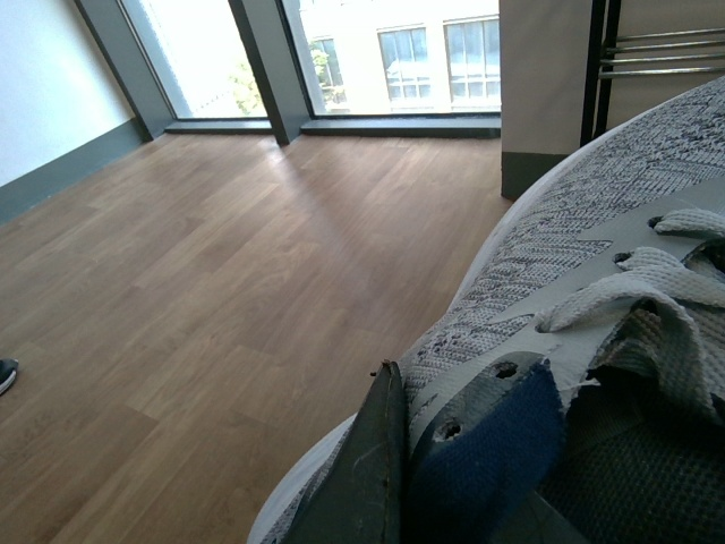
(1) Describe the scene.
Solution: A grey knit shoe with pale laces fills the right side of the view, very close to the camera. Behind it, a brown plank floor stretches to low windows with dark frames, and a pale building is visible outside. Part of a metal rack is at the upper right, and the tip of a dark shoe shows at the left edge.
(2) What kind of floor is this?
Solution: A wood-look plank floor
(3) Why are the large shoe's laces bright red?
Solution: They aren't red; they're a pale off-white.
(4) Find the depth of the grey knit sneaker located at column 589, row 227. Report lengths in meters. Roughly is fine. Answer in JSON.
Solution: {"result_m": 0.1}
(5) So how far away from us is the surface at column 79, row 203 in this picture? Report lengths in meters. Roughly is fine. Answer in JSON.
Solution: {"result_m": 1.8}
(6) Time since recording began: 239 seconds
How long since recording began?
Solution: 239 seconds
